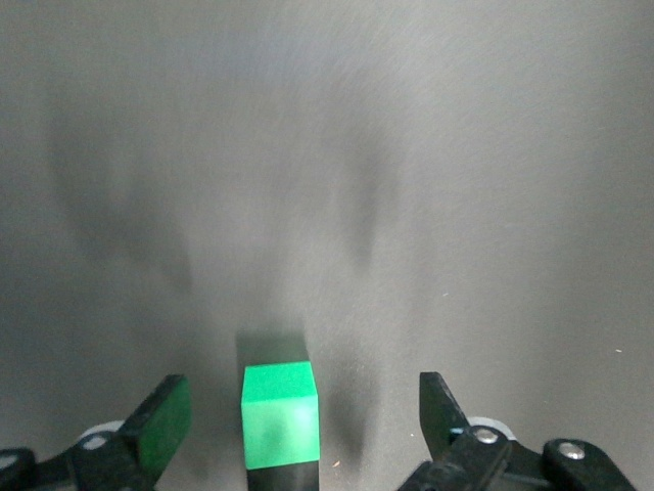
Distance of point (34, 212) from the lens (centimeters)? 18.8 cm
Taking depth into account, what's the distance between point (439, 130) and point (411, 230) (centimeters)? 5.3 cm
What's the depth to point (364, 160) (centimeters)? 19.9 cm
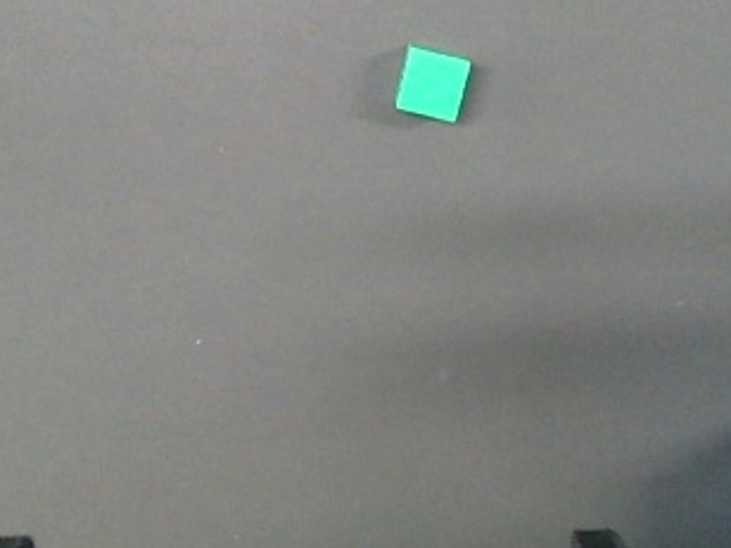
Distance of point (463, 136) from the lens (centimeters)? 55.7 cm
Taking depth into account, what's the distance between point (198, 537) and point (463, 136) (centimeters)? 32.5 cm
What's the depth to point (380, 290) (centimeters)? 58.4 cm
